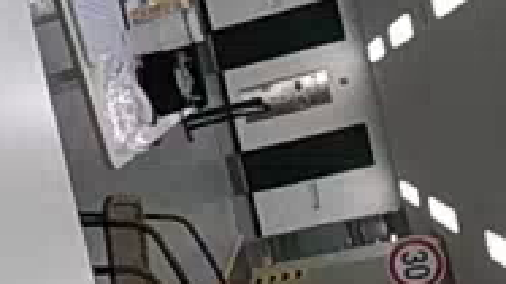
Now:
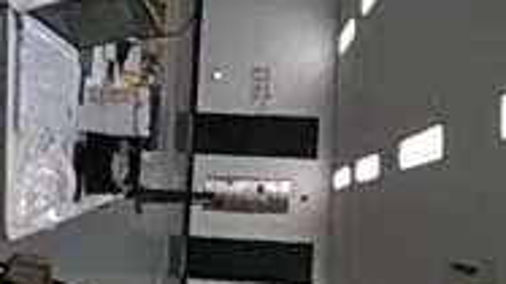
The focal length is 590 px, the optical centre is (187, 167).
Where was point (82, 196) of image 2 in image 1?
[157, 118]
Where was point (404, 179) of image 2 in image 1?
[443, 28]
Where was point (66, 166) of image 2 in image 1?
[137, 90]
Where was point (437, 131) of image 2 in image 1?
out of view
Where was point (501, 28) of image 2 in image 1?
out of view
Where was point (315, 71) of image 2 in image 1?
out of view
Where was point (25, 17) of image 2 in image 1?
out of view
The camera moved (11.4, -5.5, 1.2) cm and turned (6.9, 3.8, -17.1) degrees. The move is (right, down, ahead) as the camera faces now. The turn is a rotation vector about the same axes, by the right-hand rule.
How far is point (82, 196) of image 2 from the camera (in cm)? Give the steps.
Same point in image 1: (157, 118)
Lens distortion: small
Corrected for the turn = (157, 118) rotated by (-6.9, -3.8, 17.1) degrees = (124, 176)
Parallax in x = 124 − 82 = 42 px
Pixels from centre = 124 − 187 = -63 px
Depth = (focal length × move right − pixels from centre × move ahead) / parallax = (590 × 11.4 − (-63) × 1.2) / 42 = (6726 − (-75.6)) / 42 = 6801.6 / 42 = 161.9 cm
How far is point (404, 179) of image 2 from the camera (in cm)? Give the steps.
Same point in image 1: (443, 28)
Lens distortion: small
Corrected for the turn = (443, 28) rotated by (-6.9, -3.8, 17.1) degrees = (413, 175)
Parallax in x = 413 − 404 = 9 px, too small to triangulate
Estimated depth ≈ 586.1 cm
